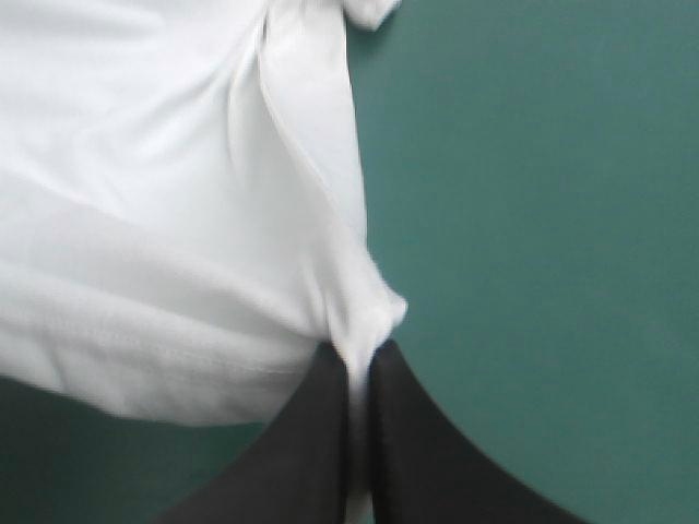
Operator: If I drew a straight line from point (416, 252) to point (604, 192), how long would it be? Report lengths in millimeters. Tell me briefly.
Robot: Straight-line distance, point (416, 252) to point (604, 192): 171 millimeters.
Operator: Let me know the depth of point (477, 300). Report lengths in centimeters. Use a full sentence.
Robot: In camera coordinates, point (477, 300) has a depth of 40 centimeters.
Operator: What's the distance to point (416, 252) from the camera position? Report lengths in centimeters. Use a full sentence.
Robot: In this image, the depth of point (416, 252) is roughly 41 centimeters.
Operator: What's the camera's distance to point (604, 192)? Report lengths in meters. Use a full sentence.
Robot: Relative to the camera, point (604, 192) sits at a depth of 0.45 meters.
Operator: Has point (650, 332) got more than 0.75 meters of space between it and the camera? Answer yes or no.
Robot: No.
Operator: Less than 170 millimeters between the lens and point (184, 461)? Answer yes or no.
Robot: No.
